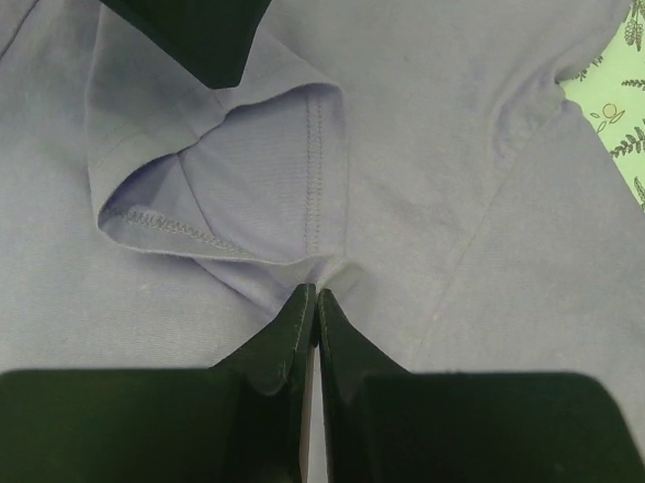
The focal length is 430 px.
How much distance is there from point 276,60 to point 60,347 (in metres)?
0.159

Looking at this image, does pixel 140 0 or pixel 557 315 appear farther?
pixel 557 315

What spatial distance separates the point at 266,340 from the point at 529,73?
0.192 meters

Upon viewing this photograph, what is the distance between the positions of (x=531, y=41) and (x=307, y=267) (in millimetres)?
157

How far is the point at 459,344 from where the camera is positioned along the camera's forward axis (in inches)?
8.08

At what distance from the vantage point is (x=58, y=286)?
0.183 meters

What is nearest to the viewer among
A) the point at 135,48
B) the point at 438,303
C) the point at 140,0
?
the point at 140,0

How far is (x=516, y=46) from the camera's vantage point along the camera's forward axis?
20.9 centimetres

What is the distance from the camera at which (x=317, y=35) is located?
19.7 cm

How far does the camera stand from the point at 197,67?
14.2cm

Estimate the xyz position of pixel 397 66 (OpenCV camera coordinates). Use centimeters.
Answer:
(3.5, -8.2, 20.2)

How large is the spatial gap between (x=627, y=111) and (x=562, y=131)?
0.128 feet

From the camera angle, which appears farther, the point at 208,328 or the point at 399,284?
the point at 399,284

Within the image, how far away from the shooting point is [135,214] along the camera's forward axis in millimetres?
173

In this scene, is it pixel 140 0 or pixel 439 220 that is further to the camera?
pixel 439 220

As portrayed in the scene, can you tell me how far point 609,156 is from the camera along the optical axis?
8.43 inches

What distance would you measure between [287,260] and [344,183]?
44 millimetres

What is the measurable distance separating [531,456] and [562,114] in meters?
0.223

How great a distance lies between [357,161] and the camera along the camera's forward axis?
0.199 m

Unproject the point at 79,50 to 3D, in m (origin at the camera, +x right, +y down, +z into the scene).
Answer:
(-0.105, -0.083, 0.184)

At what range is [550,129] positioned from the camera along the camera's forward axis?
210 millimetres

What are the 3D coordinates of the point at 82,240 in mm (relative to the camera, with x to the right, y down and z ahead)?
(-104, -1, 185)

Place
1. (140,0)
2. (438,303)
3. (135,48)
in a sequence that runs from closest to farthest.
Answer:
(140,0) → (135,48) → (438,303)
